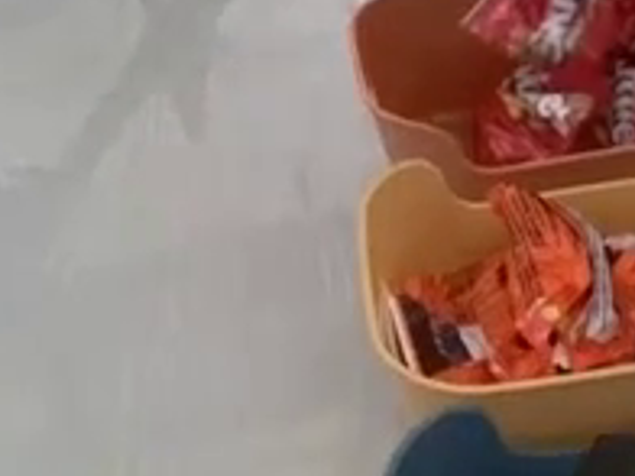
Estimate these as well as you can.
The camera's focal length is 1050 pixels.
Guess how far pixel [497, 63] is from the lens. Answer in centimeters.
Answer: 43.5
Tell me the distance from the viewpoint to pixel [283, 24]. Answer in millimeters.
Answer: 551
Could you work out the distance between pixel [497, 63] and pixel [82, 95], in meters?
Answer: 0.198
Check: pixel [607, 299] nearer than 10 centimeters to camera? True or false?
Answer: False
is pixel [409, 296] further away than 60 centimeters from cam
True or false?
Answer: False
